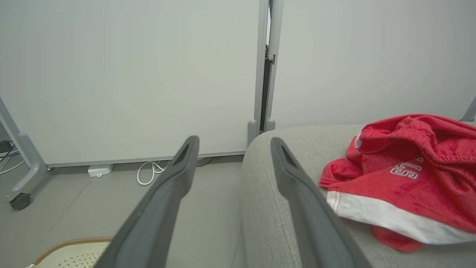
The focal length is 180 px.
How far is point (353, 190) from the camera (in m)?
0.226
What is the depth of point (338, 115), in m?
0.809
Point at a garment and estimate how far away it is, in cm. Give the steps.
Location: (400, 186)
Edge pixels: (397, 117), (397, 249)
Apparent size = 249 − 117 = 132 px
Physical size ≈ 16.3 cm
Distance = focal length × physical size / apparent size = 180 × 16.3 / 132 = 22.2 cm
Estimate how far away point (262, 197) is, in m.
0.327
